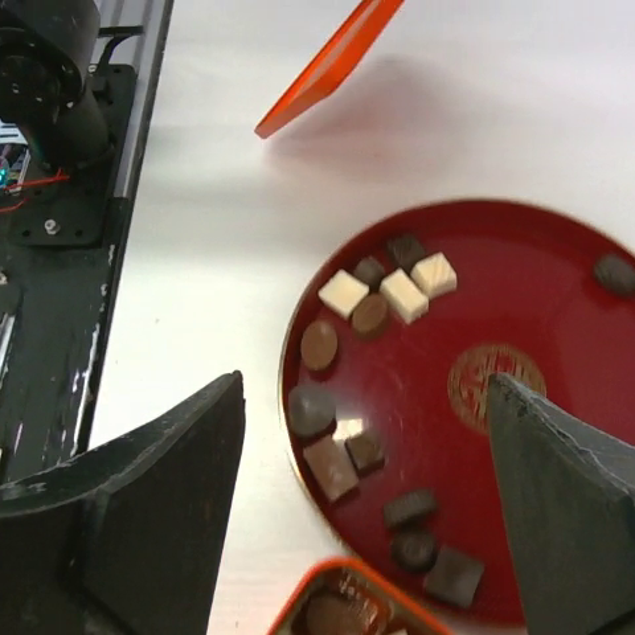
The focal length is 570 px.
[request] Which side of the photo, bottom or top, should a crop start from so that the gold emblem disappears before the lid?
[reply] bottom
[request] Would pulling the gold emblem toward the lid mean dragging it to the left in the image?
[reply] yes
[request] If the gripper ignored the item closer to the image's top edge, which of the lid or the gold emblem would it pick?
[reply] the gold emblem
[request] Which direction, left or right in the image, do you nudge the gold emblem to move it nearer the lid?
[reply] left
